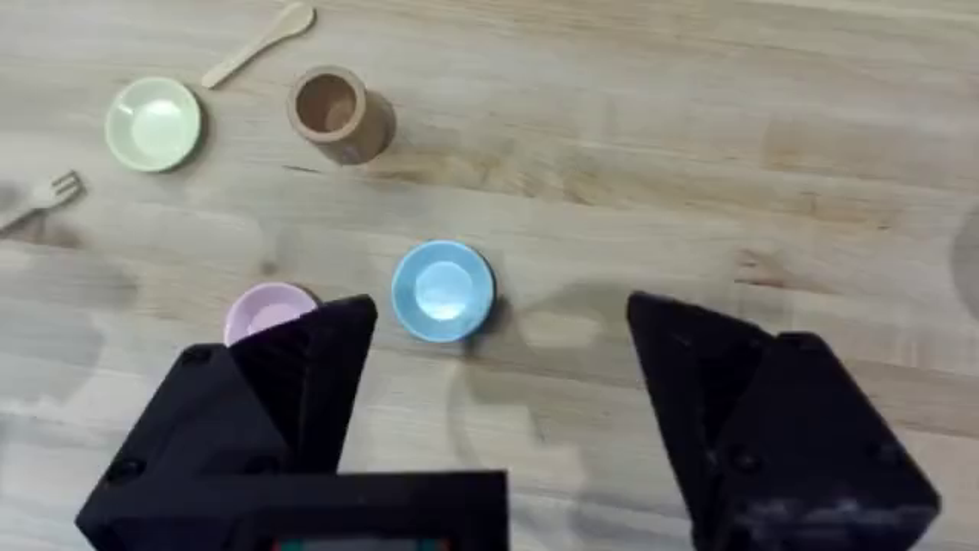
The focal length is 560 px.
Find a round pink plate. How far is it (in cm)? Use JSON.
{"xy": [273, 303], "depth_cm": 43.9}
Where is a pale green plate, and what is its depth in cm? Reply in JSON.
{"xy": [155, 112], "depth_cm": 46.1}
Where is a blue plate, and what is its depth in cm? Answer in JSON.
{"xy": [444, 288], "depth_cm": 43.2}
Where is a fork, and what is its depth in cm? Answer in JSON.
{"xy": [52, 193], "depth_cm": 46.4}
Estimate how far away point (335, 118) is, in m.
0.433
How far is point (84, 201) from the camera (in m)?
0.462
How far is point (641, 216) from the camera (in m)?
0.434
